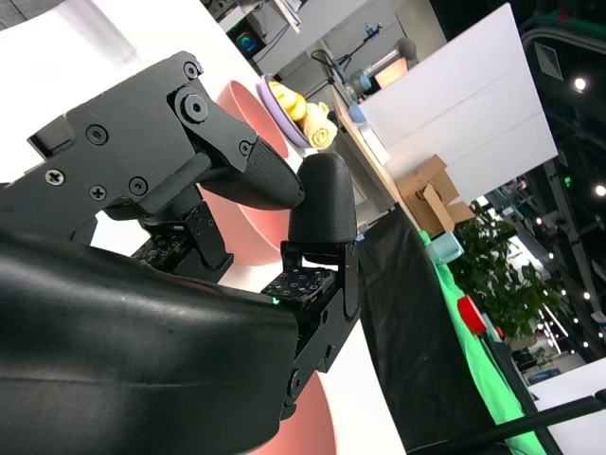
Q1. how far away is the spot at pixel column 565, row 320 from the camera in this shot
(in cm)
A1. 421.5 centimeters

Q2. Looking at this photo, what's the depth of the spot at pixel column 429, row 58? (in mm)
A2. 2014 millimeters

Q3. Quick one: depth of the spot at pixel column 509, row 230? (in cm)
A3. 374.5 centimeters

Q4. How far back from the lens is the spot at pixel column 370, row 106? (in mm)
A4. 2124 millimeters

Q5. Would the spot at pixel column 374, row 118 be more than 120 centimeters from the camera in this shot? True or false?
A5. true

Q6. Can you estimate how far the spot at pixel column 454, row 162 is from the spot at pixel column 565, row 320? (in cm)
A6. 314.3 centimeters

